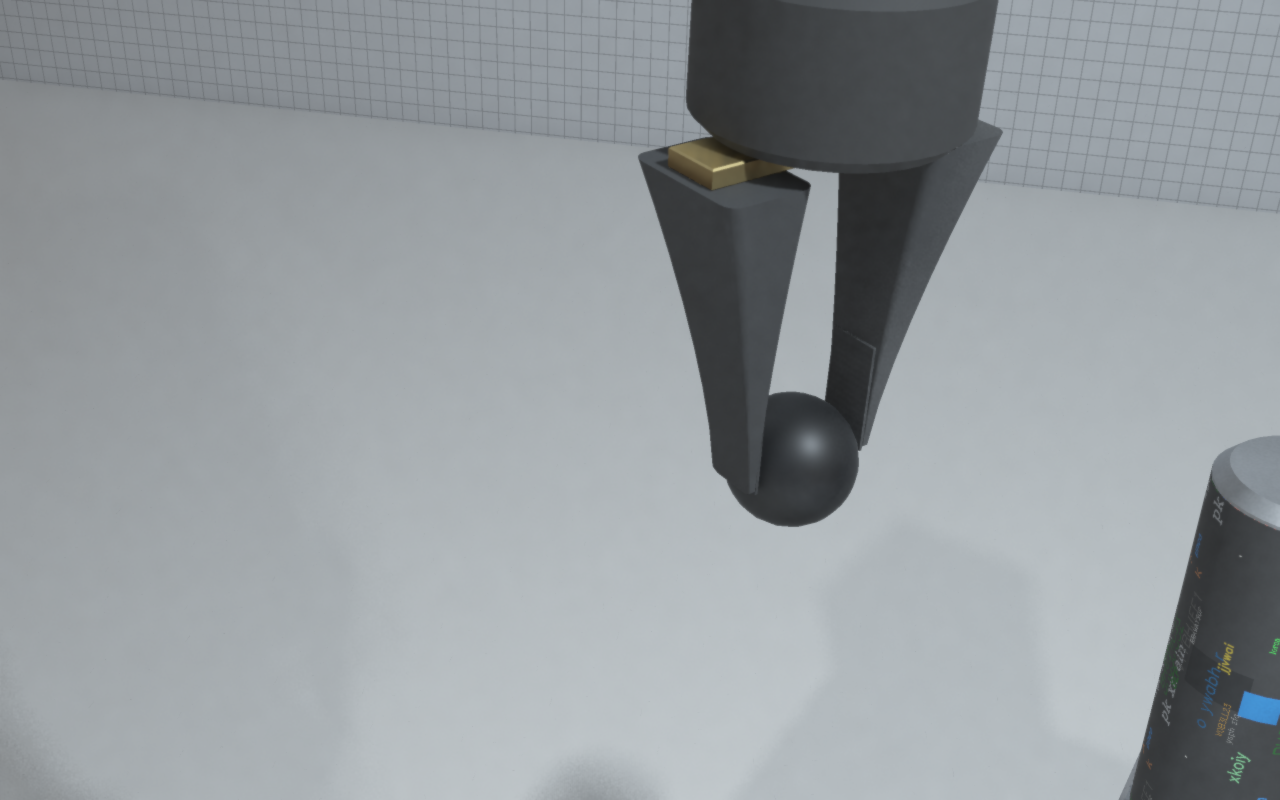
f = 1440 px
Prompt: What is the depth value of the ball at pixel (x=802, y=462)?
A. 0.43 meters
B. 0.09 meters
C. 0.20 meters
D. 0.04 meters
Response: A

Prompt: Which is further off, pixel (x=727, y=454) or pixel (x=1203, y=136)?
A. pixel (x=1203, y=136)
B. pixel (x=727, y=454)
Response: A

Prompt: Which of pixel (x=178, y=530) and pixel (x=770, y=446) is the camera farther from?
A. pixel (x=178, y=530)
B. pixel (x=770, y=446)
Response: A

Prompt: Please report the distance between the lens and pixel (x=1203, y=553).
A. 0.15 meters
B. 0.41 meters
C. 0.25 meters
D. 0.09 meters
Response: B

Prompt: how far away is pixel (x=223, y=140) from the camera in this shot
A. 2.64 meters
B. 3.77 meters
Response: B

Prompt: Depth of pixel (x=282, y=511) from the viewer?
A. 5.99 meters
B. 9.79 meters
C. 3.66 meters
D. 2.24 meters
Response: D

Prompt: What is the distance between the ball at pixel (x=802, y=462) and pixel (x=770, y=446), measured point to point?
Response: 0.01 meters

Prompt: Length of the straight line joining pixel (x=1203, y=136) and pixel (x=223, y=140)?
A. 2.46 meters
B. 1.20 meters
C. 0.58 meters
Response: A

